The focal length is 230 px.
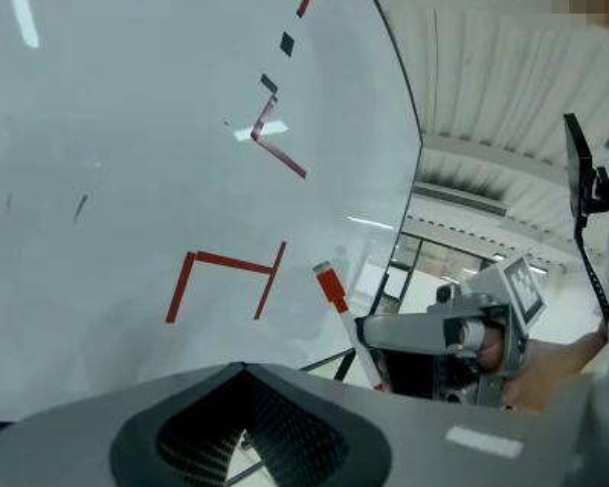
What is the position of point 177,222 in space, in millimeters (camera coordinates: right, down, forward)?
(-116, -21, 192)

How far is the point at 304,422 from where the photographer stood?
0.201ft

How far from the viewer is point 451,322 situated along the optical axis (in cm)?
16.8

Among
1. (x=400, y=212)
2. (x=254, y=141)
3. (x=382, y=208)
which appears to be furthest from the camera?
(x=400, y=212)

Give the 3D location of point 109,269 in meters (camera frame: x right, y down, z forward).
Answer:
(-0.159, 0.021, 0.145)

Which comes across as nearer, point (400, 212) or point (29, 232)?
point (29, 232)

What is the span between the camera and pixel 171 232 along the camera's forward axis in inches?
7.41

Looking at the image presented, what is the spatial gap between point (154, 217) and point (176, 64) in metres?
0.139

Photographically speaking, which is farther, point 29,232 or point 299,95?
point 299,95

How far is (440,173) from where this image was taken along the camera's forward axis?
11.233ft

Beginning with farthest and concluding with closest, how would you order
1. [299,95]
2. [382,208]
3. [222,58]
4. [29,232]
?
[382,208]
[299,95]
[222,58]
[29,232]

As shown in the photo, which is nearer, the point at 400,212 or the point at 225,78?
the point at 225,78

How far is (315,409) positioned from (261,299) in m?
0.274

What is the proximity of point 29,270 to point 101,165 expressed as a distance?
9.9cm

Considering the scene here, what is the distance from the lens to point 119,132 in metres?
0.130

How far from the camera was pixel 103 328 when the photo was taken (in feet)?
0.480

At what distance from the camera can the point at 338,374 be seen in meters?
0.905

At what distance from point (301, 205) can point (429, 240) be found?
20.960ft

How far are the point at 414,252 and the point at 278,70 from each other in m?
6.447

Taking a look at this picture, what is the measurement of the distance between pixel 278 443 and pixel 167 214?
0.191 m

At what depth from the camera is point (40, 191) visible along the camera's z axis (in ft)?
0.299

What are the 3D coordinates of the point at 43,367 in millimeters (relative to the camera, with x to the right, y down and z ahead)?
(-215, 108, 99)

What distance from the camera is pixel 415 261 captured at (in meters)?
5.899
